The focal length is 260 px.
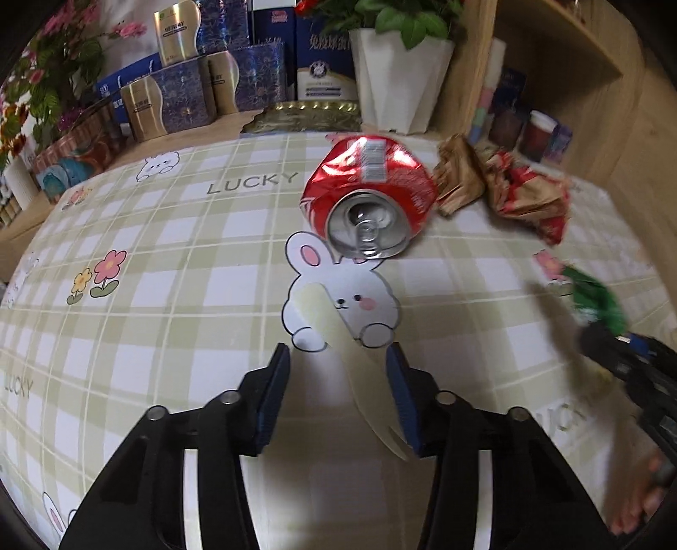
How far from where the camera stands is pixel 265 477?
0.097m

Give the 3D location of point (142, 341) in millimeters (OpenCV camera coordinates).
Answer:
(-128, 40, 134)

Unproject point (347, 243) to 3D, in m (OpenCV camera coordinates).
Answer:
(0.007, -0.024, 0.166)

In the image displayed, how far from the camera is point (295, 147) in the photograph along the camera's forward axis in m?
0.286

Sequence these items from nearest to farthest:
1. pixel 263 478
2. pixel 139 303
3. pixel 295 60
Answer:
pixel 263 478, pixel 139 303, pixel 295 60

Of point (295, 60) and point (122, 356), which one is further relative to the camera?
point (295, 60)

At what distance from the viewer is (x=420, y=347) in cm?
14.2

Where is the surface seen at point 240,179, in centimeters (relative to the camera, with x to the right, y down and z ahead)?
(-9.9, -10.5, 24.2)

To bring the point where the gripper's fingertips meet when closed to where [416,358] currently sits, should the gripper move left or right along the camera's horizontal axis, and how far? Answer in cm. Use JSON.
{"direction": "right", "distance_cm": 4.5}

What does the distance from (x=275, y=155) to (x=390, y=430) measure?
0.953 feet

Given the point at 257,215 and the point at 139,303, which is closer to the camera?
the point at 139,303

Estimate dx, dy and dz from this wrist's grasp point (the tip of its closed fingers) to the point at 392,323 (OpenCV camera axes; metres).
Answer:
(0.033, -0.010, 0.021)

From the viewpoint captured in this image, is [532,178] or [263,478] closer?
[263,478]

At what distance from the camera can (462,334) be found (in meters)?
0.148

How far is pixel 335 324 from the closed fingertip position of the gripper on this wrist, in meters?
0.022

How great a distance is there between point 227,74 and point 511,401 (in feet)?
2.239

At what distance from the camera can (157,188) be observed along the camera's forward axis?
23.9 centimetres

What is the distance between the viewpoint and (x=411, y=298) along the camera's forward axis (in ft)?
0.533

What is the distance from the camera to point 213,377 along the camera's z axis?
126 millimetres

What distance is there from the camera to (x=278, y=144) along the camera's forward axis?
292 millimetres

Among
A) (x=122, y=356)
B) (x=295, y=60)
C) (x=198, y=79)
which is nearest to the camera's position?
(x=122, y=356)

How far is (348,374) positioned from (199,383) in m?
0.083

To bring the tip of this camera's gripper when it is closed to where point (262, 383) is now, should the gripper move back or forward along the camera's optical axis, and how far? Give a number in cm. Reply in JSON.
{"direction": "back", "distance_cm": 4.7}

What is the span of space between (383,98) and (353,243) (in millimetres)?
331

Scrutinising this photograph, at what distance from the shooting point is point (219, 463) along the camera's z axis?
0.155 feet

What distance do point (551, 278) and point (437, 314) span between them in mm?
138

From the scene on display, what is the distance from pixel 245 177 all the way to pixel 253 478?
25.8cm
